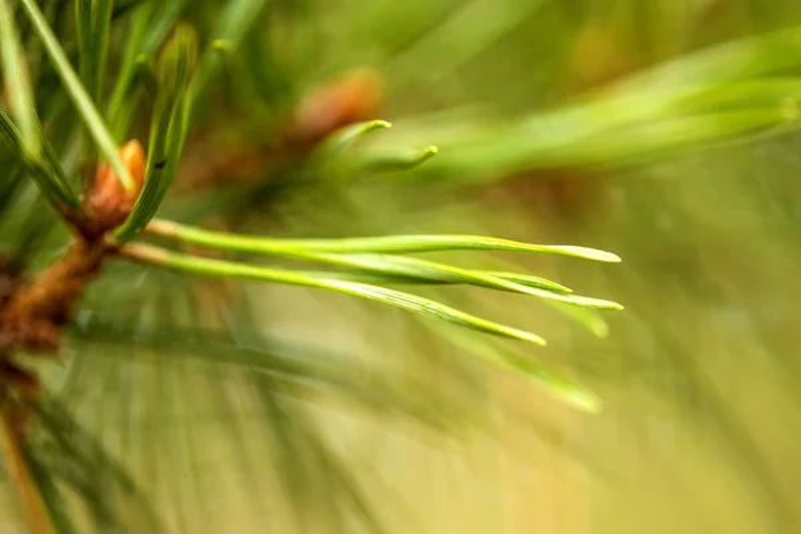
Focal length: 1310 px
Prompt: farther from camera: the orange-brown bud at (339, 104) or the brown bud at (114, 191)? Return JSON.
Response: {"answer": "orange-brown bud"}

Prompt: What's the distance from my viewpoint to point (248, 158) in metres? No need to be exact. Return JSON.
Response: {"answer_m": 0.16}

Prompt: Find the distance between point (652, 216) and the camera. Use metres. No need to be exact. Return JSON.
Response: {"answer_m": 0.19}

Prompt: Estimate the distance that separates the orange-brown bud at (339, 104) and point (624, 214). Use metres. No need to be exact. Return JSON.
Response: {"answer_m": 0.06}

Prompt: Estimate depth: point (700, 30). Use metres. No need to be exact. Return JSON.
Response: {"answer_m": 0.20}

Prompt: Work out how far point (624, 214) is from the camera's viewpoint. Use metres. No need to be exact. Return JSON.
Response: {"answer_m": 0.20}

